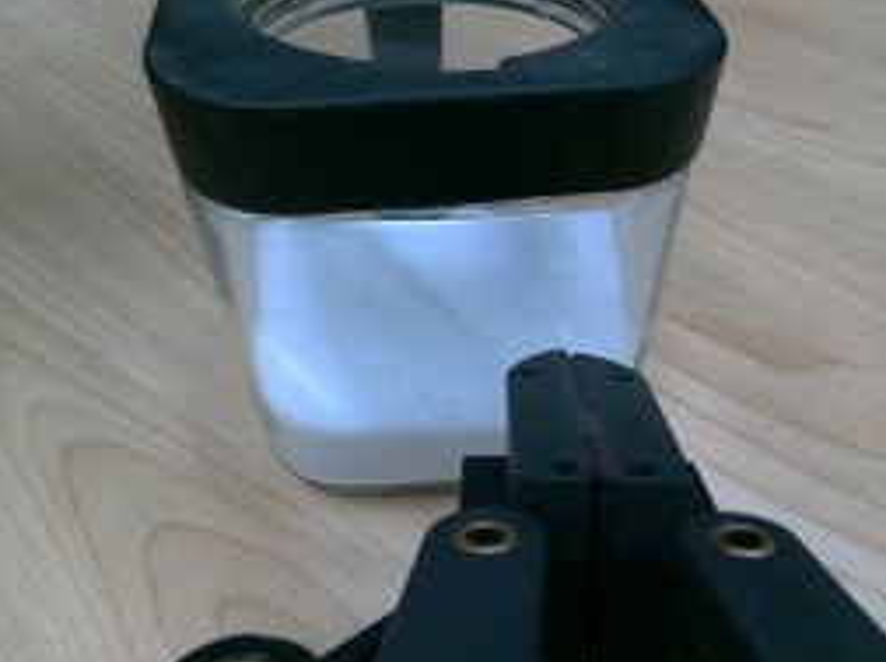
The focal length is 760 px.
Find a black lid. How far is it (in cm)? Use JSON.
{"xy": [309, 134], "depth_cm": 8.4}
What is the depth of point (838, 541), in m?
0.141
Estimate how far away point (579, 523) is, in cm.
8.1
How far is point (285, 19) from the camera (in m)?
0.123
